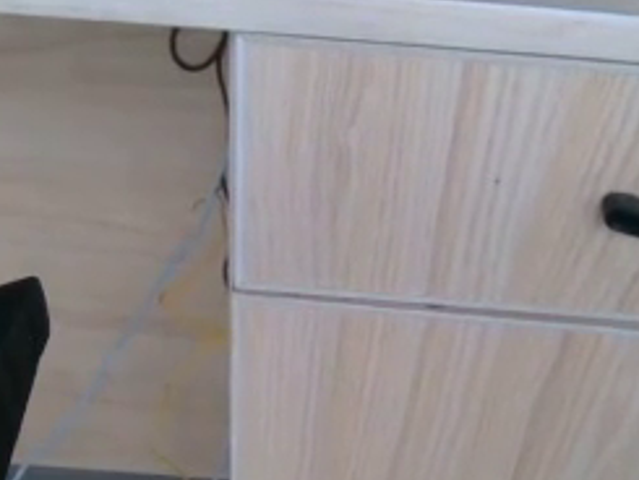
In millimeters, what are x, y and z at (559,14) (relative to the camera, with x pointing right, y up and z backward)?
(87, 81, -322)

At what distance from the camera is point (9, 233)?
3.280ft

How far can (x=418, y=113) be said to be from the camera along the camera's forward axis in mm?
336

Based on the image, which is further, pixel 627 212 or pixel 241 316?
pixel 241 316

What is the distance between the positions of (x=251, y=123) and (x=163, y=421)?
3.009 ft

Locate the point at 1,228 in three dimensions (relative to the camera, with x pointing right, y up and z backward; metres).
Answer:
(-0.368, 0.012, -0.995)

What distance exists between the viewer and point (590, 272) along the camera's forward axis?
37.8cm

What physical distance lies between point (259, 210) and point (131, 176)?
61.3cm

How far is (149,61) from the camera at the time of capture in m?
0.867

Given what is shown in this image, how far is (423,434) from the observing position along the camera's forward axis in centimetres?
44.7

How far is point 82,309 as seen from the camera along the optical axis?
1066mm

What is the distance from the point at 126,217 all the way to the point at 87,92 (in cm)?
15.5

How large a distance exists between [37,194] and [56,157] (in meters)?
0.056

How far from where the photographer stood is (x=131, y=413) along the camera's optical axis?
1178 mm

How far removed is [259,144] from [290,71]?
33 millimetres

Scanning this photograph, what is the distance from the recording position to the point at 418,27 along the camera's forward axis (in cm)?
32.4

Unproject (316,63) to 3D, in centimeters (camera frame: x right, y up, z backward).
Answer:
(-0.1, 6.5, -32.8)

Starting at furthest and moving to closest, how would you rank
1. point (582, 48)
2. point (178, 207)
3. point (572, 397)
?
point (178, 207)
point (572, 397)
point (582, 48)

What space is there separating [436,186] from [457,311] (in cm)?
7.0

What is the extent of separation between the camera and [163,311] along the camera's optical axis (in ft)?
3.490

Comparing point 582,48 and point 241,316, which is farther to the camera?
point 241,316

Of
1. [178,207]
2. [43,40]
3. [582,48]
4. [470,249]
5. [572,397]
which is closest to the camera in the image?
[582,48]
